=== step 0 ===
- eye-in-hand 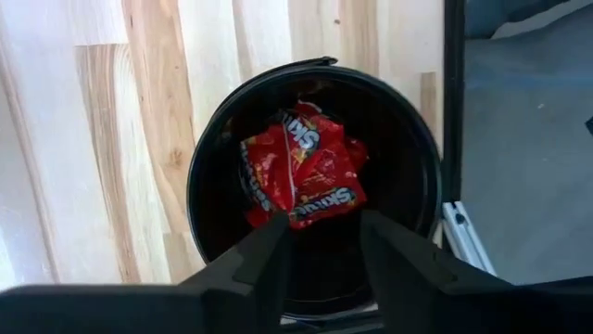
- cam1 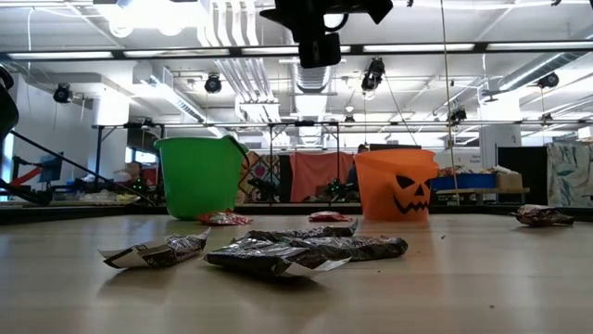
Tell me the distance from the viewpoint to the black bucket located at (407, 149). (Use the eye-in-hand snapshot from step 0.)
187 millimetres
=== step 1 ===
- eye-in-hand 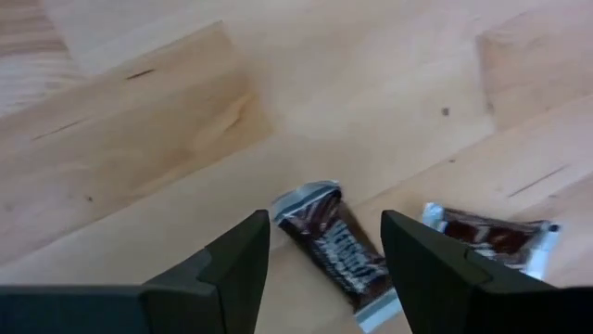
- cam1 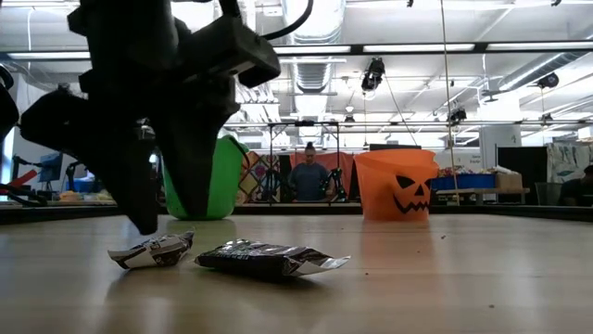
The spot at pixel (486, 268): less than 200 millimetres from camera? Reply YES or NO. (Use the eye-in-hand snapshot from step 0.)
NO
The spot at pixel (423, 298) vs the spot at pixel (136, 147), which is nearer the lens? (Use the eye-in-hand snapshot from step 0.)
the spot at pixel (423, 298)
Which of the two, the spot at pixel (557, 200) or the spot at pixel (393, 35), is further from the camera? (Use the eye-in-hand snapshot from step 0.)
the spot at pixel (557, 200)
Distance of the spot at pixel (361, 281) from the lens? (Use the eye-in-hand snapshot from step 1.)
128 millimetres
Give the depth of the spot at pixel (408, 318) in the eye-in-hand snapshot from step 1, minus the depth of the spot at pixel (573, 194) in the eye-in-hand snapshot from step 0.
-1220 millimetres
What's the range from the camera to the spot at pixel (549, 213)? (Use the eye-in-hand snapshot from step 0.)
1306 millimetres
